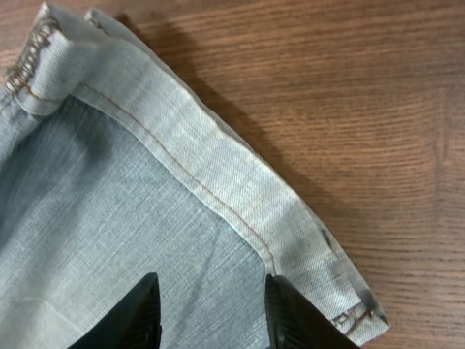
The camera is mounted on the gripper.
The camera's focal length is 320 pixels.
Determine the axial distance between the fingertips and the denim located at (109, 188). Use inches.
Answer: ~3.0 inches
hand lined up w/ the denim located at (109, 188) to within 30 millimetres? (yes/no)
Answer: No
